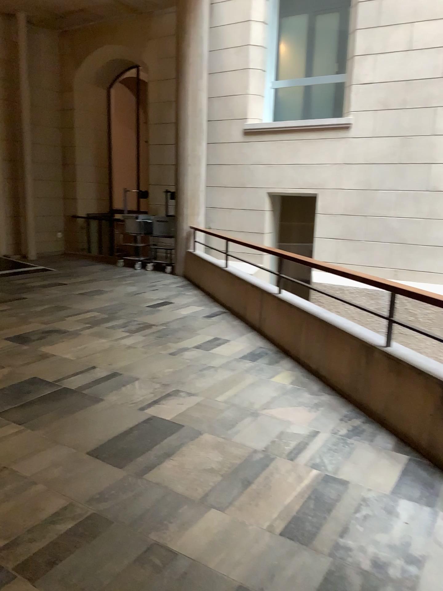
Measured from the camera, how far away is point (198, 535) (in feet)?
7.13

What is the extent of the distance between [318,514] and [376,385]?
127 centimetres

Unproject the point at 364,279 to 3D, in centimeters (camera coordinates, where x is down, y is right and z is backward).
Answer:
(-10, 100, -346)

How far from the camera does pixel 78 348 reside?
15.2ft

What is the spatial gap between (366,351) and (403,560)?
1.64 metres

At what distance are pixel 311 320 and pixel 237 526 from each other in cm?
233

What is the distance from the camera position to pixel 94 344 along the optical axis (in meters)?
4.78

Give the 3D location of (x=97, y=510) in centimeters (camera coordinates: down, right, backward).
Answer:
(102, -59, -232)

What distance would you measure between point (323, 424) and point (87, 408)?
5.28 ft

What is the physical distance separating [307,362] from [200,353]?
990 millimetres

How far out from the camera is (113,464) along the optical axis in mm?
2713

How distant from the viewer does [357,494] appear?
2.50m

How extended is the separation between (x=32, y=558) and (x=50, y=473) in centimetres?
63

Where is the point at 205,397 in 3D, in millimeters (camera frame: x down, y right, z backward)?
(769, -127, -3666)

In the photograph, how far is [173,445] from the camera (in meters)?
2.94

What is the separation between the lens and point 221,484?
2.56 m

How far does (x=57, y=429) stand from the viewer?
310cm

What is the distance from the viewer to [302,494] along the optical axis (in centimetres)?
249
